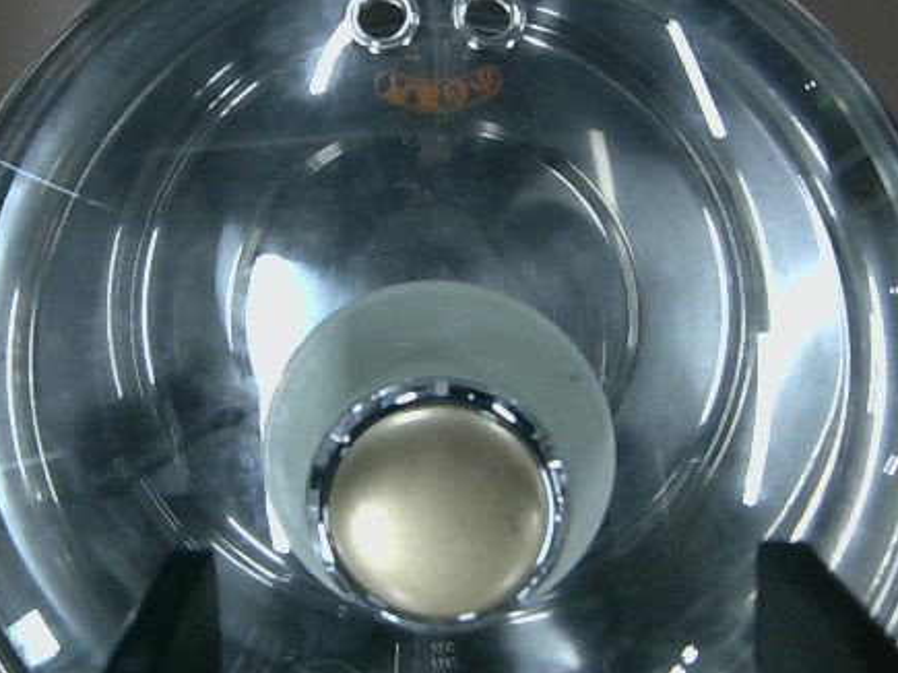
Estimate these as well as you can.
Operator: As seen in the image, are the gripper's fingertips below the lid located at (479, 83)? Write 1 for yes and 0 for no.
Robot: 1
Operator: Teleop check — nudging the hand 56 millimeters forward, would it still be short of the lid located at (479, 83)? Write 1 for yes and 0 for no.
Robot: 1
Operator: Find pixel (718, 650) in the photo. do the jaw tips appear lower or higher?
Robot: higher
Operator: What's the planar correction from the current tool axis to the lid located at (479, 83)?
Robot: right by 7 millimeters, up by 88 millimeters
